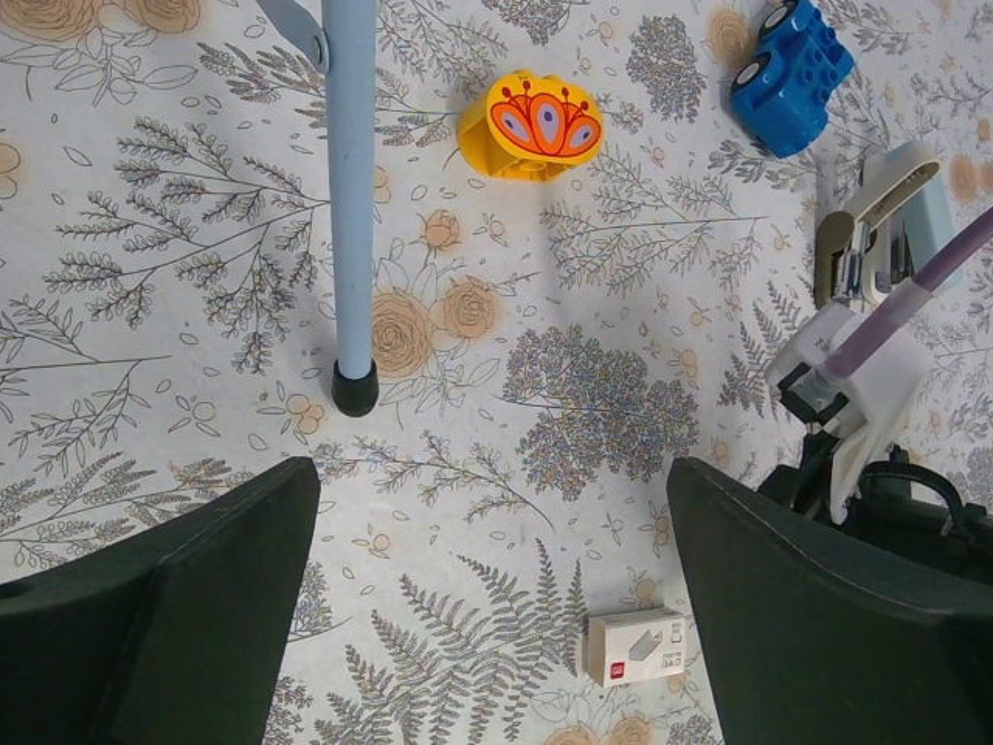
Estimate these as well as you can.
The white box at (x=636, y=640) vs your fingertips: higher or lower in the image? In the image, the white box at (x=636, y=640) appears lower than the fingertips.
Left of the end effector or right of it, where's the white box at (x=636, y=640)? Right, as far as I can tell.
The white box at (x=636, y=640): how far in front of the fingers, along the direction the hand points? Still 3.7 cm.
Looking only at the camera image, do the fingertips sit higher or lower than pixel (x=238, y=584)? The fingertips are higher in the camera image.
